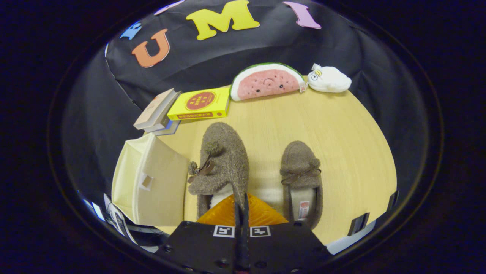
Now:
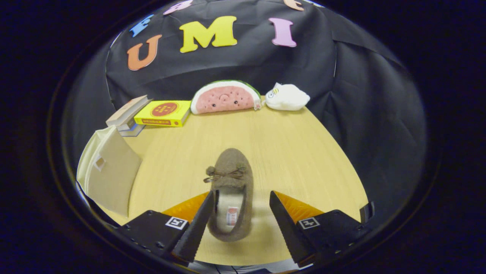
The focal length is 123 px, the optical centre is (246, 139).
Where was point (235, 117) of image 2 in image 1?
[283, 102]
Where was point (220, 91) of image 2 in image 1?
[263, 75]
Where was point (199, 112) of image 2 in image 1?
[242, 99]
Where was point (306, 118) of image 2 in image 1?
[350, 100]
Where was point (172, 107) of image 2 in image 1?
[209, 97]
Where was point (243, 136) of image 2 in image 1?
[298, 123]
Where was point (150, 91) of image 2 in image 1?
[176, 84]
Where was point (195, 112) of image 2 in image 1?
[236, 99]
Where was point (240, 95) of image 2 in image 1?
[285, 79]
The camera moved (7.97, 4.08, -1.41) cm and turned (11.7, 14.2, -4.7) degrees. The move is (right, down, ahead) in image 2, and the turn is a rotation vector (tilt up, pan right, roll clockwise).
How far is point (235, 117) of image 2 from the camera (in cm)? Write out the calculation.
In image 1: (283, 102)
Lens distortion: too large to triangulate
Estimated depth ≈ 49.5 cm
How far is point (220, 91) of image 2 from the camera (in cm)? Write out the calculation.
In image 1: (263, 75)
Lens distortion: too large to triangulate
Estimated depth ≈ 45.1 cm
